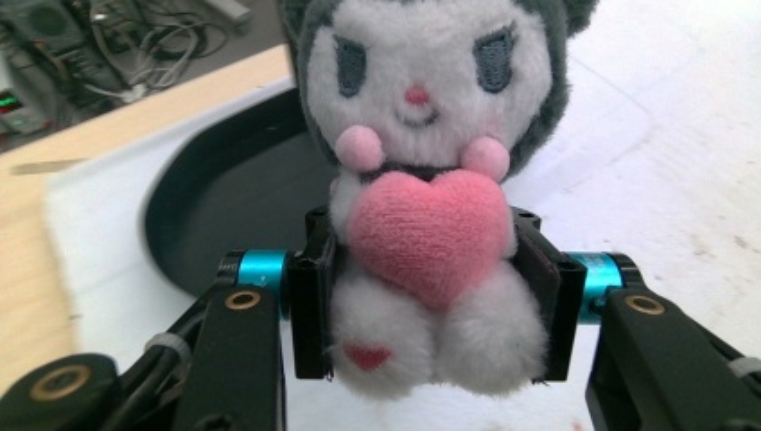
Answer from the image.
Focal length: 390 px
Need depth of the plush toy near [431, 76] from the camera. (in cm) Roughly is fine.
6
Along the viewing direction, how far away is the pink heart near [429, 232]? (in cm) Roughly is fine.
6
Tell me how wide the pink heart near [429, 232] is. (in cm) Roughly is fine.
2
